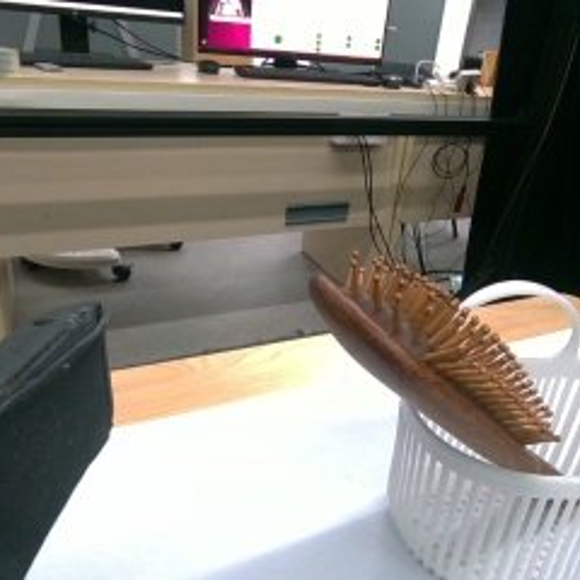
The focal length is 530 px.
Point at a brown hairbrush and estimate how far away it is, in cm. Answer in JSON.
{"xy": [416, 341], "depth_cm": 18.7}
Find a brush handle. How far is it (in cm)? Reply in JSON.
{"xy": [375, 349], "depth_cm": 18.1}
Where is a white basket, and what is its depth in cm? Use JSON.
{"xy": [496, 523], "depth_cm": 24.3}
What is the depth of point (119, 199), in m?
1.334
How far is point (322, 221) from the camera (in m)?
1.613
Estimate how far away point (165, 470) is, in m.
0.333
